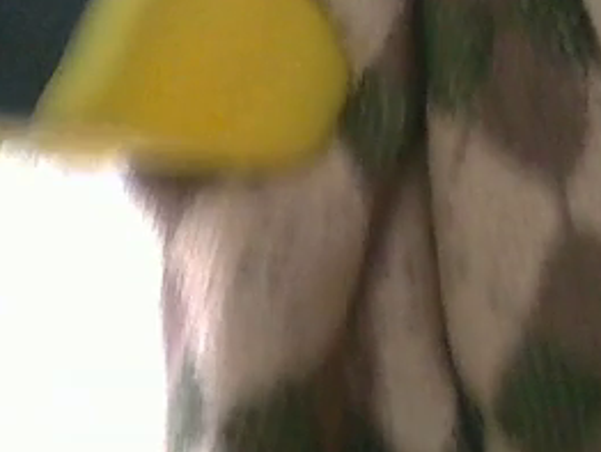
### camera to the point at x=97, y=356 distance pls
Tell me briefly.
Close to 17.1 centimetres.

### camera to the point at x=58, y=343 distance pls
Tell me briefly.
Close to 18.0 centimetres.

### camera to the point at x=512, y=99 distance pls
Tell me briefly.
Close to 10.0 centimetres.

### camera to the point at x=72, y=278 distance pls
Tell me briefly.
Close to 17.9 centimetres.

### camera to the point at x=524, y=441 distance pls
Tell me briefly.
Close to 9.8 centimetres.

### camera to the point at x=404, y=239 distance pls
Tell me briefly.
Close to 10.7 centimetres.

